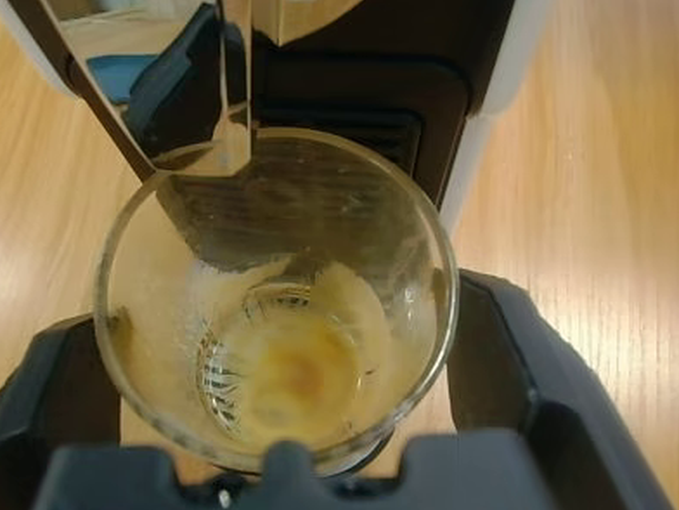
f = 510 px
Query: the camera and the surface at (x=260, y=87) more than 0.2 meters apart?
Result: no
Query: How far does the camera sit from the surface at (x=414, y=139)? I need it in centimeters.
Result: Roughly 11.6 centimeters from the viewpoint.
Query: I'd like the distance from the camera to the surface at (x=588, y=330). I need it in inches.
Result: Approximately 8.2 inches.
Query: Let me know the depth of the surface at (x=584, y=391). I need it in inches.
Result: It's about 3.1 inches away.
